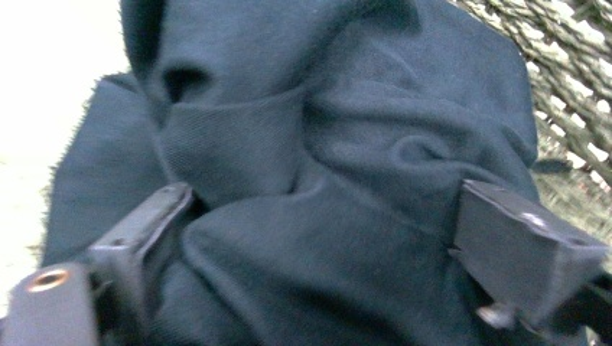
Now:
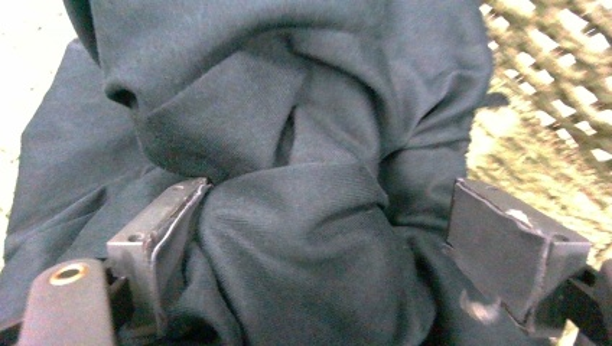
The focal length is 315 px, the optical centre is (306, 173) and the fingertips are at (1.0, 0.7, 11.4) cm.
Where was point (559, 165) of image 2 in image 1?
[592, 207]
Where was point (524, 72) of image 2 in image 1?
[555, 115]
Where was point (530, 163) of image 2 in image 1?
[562, 205]
